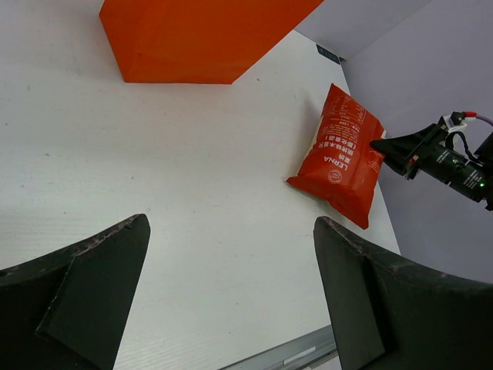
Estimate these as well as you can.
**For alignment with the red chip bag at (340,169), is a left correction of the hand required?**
Nope.

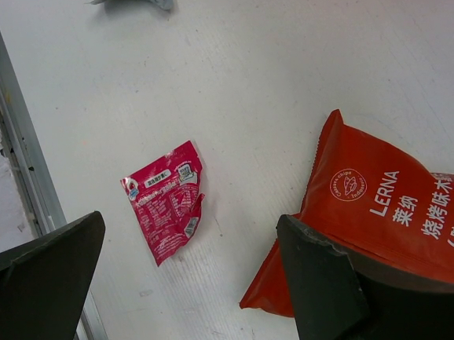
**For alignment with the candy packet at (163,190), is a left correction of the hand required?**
Yep.

